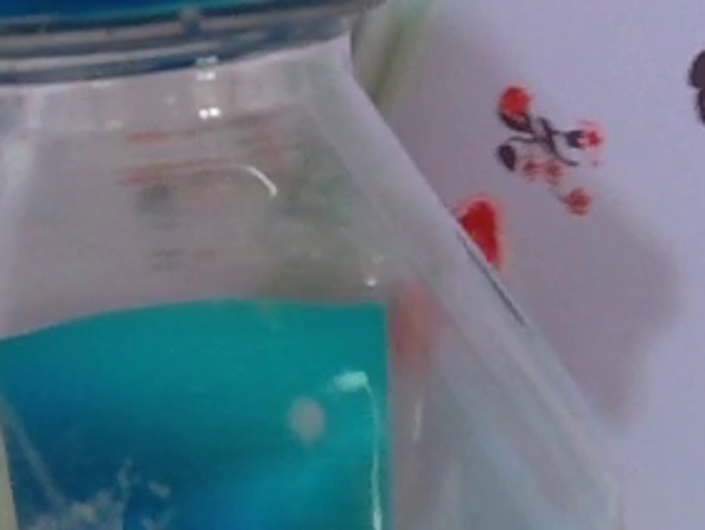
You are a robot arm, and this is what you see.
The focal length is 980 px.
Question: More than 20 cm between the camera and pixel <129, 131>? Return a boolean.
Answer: False

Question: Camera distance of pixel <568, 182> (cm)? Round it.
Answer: Around 46 cm.

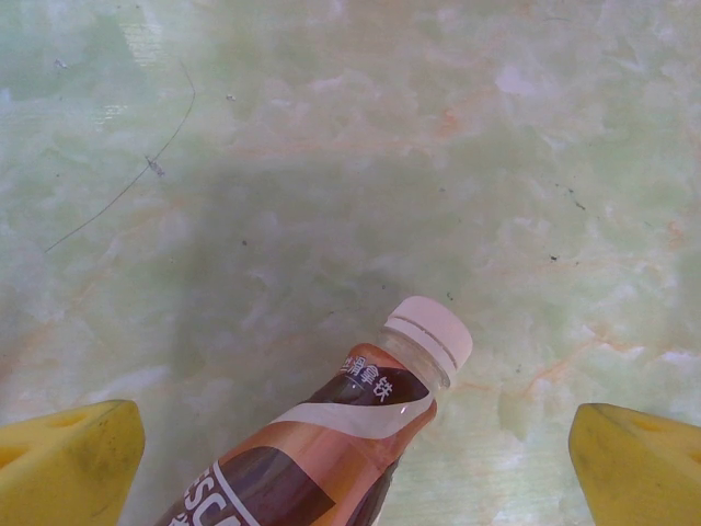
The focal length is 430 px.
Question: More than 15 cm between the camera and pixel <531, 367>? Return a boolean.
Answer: True

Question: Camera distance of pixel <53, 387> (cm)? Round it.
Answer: Around 16 cm.

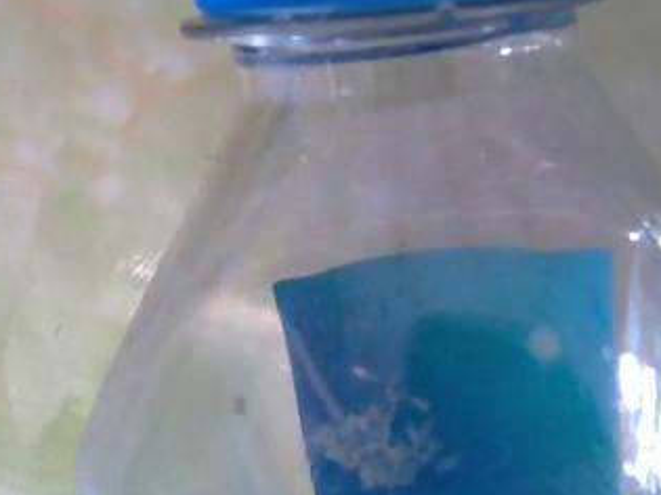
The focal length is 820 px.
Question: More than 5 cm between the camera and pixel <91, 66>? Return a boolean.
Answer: True

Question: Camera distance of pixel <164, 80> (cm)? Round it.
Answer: Around 12 cm.

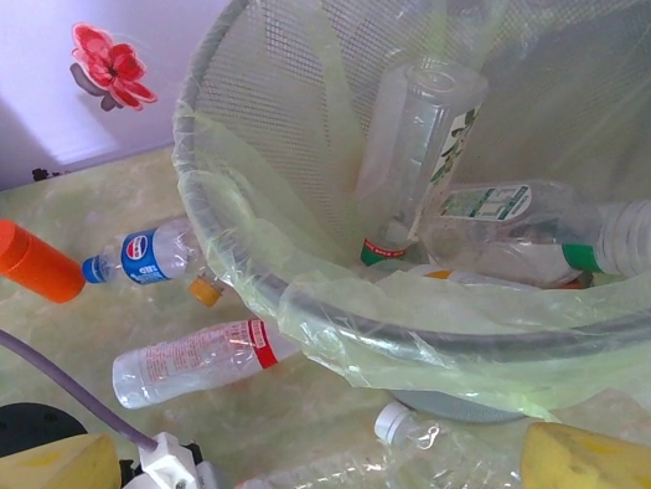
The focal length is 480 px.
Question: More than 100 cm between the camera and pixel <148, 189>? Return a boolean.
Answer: False

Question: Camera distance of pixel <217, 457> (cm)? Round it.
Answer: Around 42 cm.

